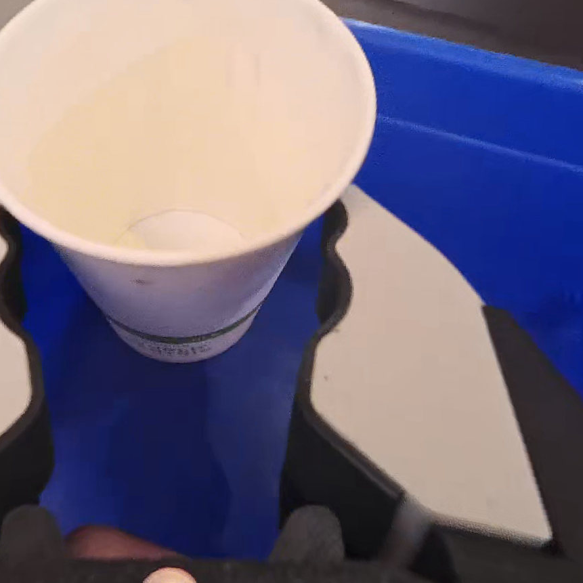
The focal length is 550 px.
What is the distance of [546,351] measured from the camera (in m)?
0.231

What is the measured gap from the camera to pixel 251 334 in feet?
0.694

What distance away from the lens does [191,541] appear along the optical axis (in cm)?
18.1

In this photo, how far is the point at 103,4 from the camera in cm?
12.2

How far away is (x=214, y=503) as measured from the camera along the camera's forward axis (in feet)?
0.613

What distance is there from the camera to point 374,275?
0.100m

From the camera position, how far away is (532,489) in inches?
2.86

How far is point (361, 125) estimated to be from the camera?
11.1cm

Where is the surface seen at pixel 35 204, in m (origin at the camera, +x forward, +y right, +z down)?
(0.115, -0.060, -0.020)

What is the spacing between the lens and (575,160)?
0.167m
